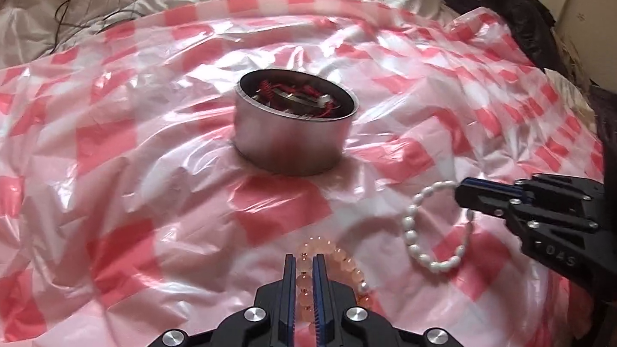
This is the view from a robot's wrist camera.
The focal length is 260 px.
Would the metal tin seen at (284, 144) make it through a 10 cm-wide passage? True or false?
true

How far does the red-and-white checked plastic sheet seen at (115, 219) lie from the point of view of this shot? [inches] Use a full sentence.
The z-distance from the camera to the red-and-white checked plastic sheet seen at (115, 219) is 5.6 in.

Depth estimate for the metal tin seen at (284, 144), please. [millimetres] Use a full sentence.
The metal tin seen at (284, 144) lies at roughly 180 mm from the camera.

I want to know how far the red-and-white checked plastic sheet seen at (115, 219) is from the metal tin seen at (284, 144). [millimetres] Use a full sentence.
Going straight from the red-and-white checked plastic sheet seen at (115, 219) to the metal tin seen at (284, 144) covers 127 mm.

